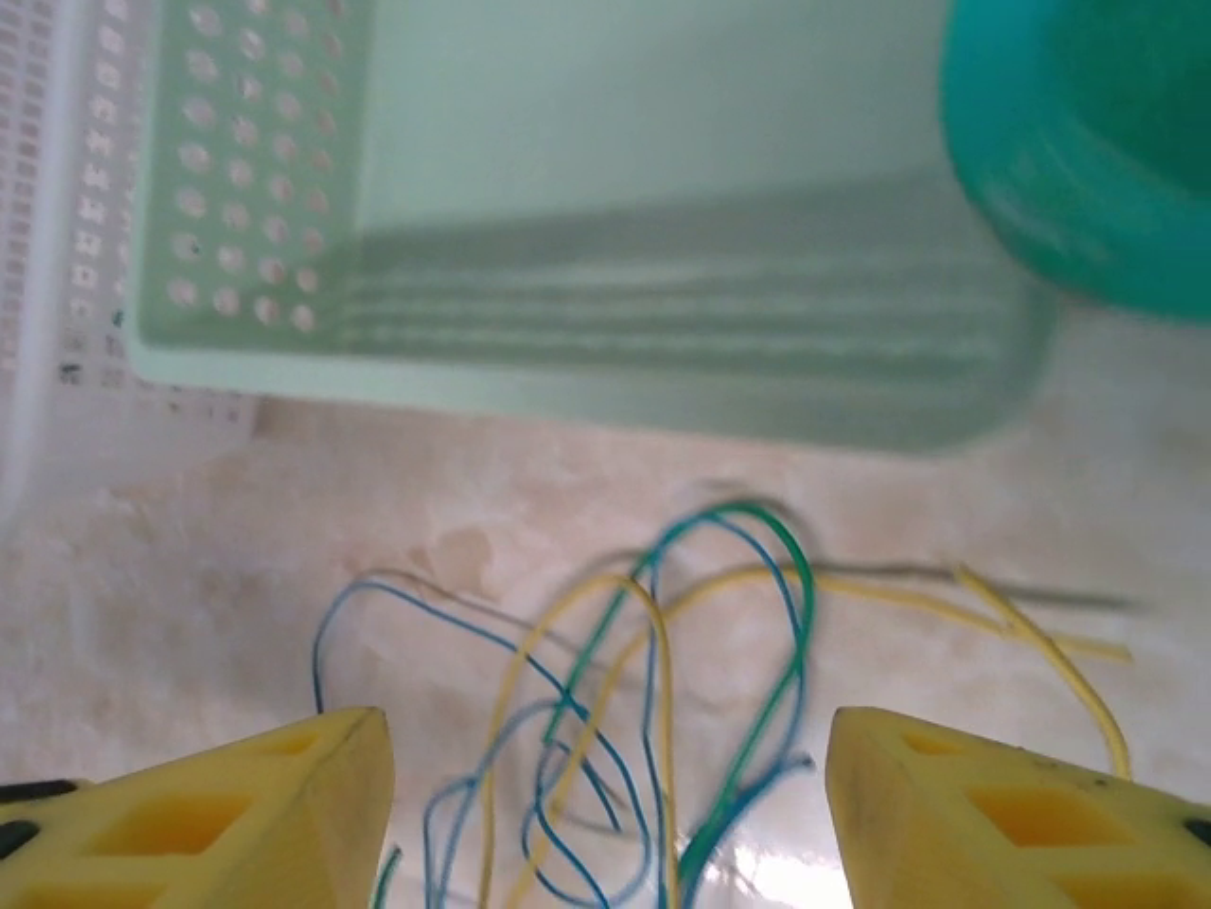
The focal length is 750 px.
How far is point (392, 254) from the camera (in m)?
0.29
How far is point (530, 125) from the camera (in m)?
0.26
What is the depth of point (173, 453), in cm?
28.6
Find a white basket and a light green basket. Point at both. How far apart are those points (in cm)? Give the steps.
White basket: pixel (86, 427), depth ≈ 24.1 cm
Light green basket: pixel (674, 213), depth ≈ 22.9 cm
Offset in the image plane ≈ 20.2 cm
Depth offset = 24.1 - 22.9 = 1.2 cm
Straight-line distance = √(offset in the image plane² + depth offset²) = √(20.2² + 1.2²) = 20.2 cm
